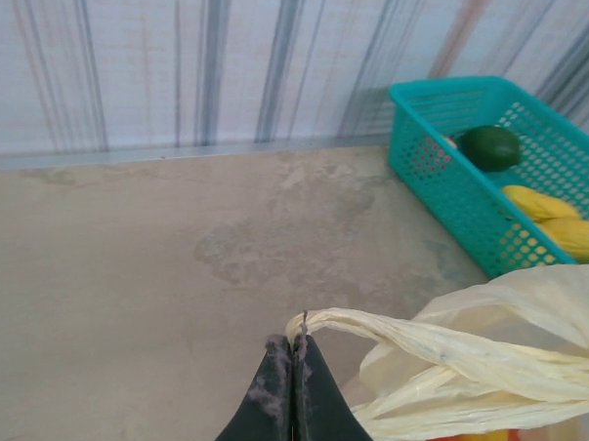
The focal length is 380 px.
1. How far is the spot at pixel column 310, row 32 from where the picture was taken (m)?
0.457 meters
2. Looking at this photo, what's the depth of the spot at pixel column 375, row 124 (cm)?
61.7 centimeters
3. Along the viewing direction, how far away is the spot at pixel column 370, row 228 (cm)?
46.1 centimeters
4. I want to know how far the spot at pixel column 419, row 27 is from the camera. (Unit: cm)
50.9 centimeters
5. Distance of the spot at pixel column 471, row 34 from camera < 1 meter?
Yes
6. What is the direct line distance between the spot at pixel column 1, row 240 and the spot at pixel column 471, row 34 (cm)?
63.3 centimeters
